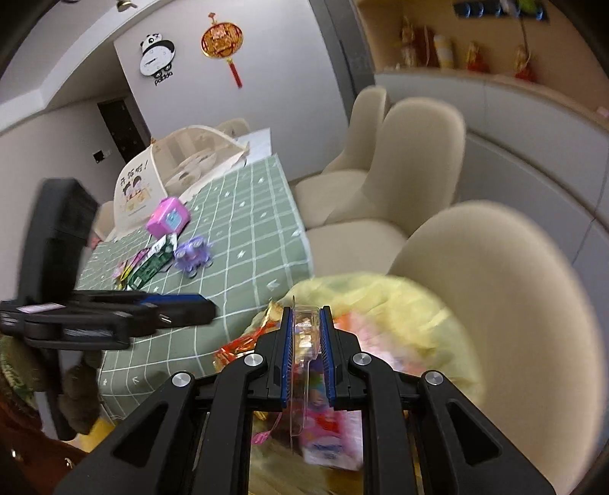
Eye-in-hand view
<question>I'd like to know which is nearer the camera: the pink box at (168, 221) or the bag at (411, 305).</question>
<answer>bag</answer>
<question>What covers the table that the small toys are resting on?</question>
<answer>A green checked tablecloth</answer>
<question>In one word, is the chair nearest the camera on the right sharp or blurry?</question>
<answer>Blurry</answer>
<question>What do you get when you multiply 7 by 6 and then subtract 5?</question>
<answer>Thirty-seven</answer>
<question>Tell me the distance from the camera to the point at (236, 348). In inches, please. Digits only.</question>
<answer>6.6</answer>
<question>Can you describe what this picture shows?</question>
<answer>A gripper holds a small clear item above a yellow plastic bag of colourful packets, beside a table with a green checked cloth and several beige chairs.</answer>
